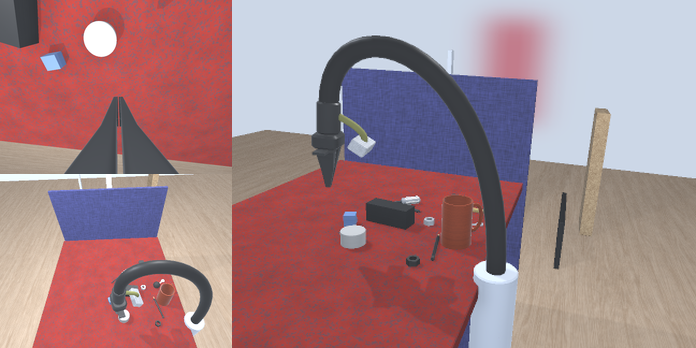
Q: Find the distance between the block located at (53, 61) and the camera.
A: Maybe 206 millimetres.
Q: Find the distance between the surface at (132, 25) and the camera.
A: Maybe 199 millimetres.
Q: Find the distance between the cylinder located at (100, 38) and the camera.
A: Maybe 181 millimetres.
